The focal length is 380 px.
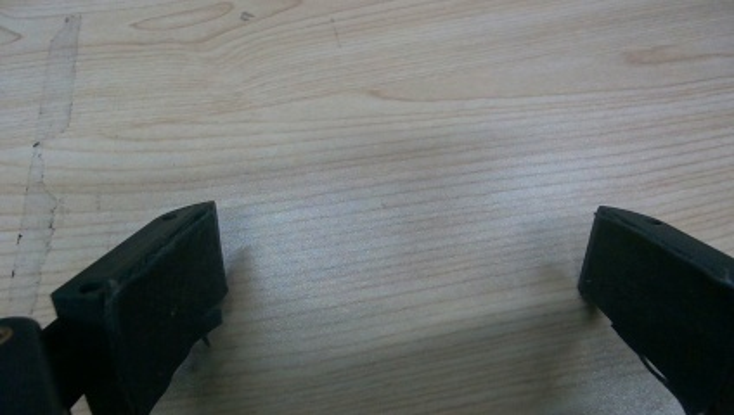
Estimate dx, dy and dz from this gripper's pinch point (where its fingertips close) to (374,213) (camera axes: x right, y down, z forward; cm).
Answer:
(-0.7, -0.6, 0.4)

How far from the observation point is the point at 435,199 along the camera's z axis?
121 mm

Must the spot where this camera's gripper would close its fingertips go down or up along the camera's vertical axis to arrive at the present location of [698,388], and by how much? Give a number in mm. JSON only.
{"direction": "down", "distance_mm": 26}

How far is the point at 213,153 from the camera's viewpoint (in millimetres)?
127

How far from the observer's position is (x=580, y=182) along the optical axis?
124 mm

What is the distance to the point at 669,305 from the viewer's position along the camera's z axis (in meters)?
0.071

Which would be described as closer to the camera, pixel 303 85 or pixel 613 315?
pixel 613 315

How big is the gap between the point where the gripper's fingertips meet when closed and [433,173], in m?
0.025

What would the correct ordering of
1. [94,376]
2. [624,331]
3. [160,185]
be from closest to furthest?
1. [94,376]
2. [624,331]
3. [160,185]

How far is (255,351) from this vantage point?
10.1 centimetres

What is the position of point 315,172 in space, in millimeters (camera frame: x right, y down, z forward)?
(-17, -12, 124)

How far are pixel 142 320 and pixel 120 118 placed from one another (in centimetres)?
9.9

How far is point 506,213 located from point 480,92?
0.160 feet

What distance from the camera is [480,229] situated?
0.117 m

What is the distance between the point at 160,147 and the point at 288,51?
6.0 cm

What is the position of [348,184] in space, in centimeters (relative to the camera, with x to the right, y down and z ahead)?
(-0.6, -0.8, 12.2)

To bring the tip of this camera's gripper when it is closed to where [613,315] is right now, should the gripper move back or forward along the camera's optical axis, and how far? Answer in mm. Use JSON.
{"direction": "back", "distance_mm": 28}

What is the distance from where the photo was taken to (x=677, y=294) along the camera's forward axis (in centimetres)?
7.0

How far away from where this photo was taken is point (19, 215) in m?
0.117

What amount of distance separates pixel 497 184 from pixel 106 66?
0.497 feet

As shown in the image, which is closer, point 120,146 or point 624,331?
point 624,331

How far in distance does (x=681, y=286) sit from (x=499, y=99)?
0.088 metres

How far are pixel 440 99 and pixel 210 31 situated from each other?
3.78 inches

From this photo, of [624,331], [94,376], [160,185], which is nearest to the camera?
[94,376]

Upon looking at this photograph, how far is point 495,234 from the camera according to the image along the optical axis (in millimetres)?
116

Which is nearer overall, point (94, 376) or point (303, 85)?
point (94, 376)

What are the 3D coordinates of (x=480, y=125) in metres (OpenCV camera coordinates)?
(0.040, -0.029, 0.133)
